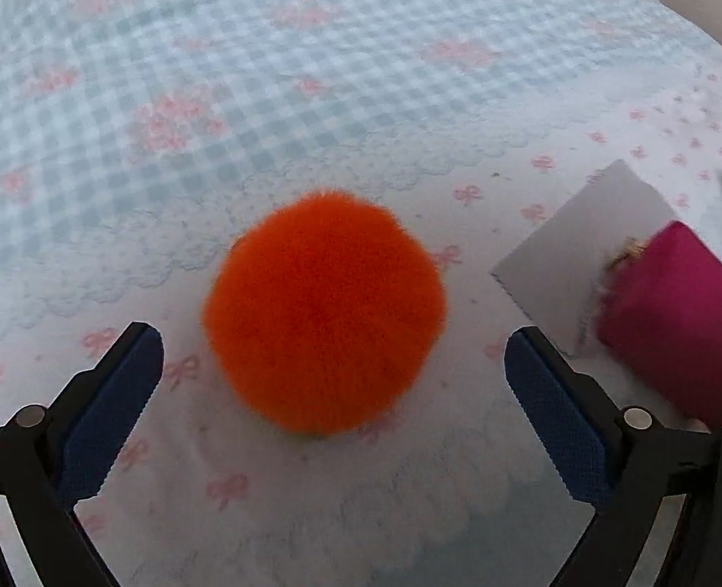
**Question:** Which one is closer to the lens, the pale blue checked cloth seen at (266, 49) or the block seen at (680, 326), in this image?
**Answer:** The block

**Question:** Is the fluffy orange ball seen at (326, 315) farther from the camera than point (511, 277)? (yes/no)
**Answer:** No

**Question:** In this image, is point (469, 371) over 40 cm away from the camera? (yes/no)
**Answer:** No

